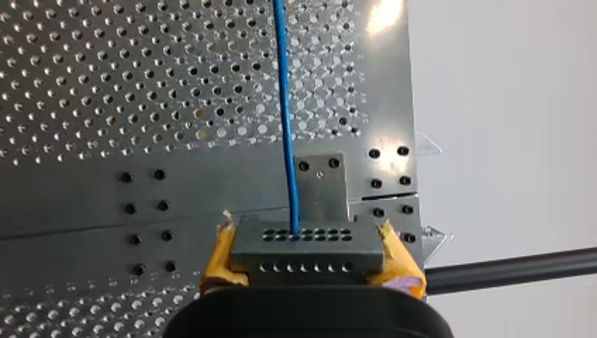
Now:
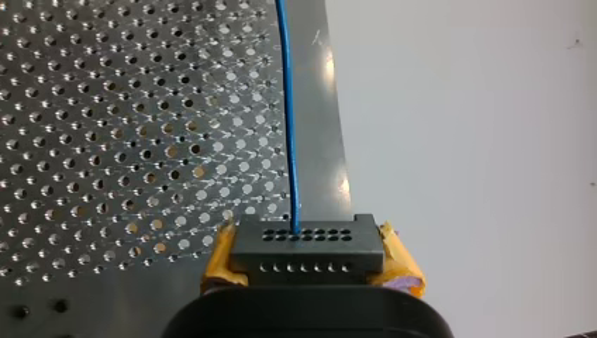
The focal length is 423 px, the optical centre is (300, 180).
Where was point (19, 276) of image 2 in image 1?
[125, 147]
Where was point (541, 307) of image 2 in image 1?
[584, 215]
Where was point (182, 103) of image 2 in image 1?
[265, 0]
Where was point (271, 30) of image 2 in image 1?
out of view
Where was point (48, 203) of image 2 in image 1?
[150, 85]
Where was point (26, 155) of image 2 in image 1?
[131, 42]
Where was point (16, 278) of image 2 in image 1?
[123, 148]
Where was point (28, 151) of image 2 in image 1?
[134, 38]
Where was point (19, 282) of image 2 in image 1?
[125, 152]
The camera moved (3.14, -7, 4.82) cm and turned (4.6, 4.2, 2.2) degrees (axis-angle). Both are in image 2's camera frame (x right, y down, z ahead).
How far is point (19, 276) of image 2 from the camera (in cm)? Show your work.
In image 1: (125, 147)
Lens distortion: small
Without the rotation = (125, 147) rotated by (-4.6, -4.2, -2.2) degrees = (87, 188)
Disparity in y = 188 - 276 = -88 px
Pixels from centre = 188 - 180 = 8 px
Depth = (focal length * move down - pixels from centre * move ahead) / disparity = (423 * (-7) - 8 * 4.82) / (-88) = (-2961 - 38.56) / (-88) = -2999.56 / (-88) = 34.1 cm
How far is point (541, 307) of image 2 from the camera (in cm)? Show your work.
In image 1: (584, 215)
Lens distortion: small
Without the rotation = (584, 215) rotated by (-4.6, -4.2, -2.2) degrees = (545, 237)
Disparity in y = 237 - 307 = -70 px
Pixels from centre = 237 - 180 = 57 px
Depth = (focal length * move down - pixels from centre * move ahead) / disparity = (423 * (-7) - 57 * 4.82) / (-70) = (-2961 - 274.74) / (-70) = -3235.74 / (-70) = 46.2 cm
